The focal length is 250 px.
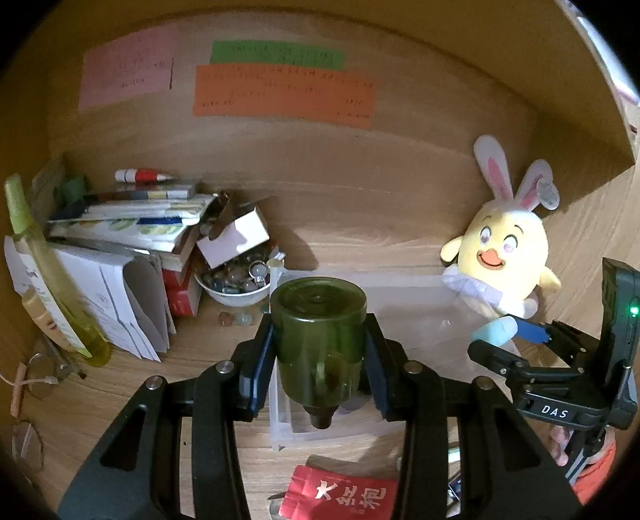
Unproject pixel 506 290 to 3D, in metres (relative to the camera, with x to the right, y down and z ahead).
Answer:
(0.257, 0.044, 0.265)

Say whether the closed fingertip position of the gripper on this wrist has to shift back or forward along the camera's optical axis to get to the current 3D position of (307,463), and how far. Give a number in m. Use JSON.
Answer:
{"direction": "forward", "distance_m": 0.029}

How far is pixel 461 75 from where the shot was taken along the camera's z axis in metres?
0.219

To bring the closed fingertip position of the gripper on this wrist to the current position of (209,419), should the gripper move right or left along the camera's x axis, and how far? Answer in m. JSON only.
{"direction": "left", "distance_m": 0.029}

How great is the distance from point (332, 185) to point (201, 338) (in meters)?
0.244

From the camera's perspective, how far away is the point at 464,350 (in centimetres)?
27.8

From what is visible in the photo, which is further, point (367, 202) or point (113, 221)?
point (367, 202)

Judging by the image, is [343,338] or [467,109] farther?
[467,109]

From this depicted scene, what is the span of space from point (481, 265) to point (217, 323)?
14.26 inches

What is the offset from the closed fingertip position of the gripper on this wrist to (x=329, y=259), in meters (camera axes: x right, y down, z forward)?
(0.014, -0.033, 0.242)

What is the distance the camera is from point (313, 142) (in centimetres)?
26.5

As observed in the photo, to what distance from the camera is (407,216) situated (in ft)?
1.152

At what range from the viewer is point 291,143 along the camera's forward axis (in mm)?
262

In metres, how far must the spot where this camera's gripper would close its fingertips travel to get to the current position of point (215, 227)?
0.142

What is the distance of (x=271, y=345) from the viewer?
9.4cm

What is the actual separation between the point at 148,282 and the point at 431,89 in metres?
0.383

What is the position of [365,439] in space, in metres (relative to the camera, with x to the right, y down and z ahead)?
(0.043, 0.171, 0.183)

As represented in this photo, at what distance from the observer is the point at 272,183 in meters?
0.287

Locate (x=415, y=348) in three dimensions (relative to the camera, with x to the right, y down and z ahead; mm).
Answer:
(120, 113, 278)

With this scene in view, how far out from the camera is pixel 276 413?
0.430ft

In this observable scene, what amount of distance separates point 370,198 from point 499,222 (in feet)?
0.639

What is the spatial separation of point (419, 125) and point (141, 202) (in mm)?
334

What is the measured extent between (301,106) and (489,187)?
0.332m

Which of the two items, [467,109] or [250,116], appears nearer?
[250,116]

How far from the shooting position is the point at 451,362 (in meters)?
0.262

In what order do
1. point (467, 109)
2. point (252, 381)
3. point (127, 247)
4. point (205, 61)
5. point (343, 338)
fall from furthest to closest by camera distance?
point (467, 109) > point (205, 61) > point (127, 247) > point (343, 338) > point (252, 381)

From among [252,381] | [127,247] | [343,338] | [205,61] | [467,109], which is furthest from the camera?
[467,109]
